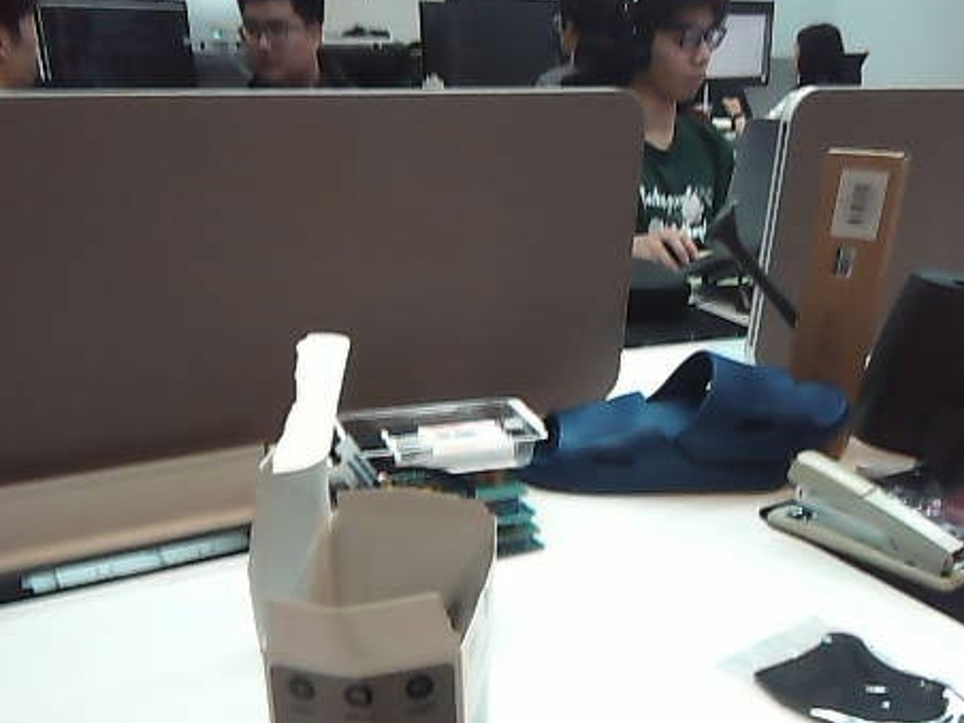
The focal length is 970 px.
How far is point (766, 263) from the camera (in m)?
1.102
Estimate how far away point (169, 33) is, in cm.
341.2
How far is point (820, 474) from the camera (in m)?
0.798
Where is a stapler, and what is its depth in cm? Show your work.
Location: (841, 512)
Endpoints: (861, 559), (888, 494)
Span in the image = sqrt((888 - 861)**2 + (559 - 494)**2) = 70 px
Physical span ~ 5.6 cm
Depth = focal length * physical span / span in the image = 970 * 5.6 / 70 = 77.6 cm
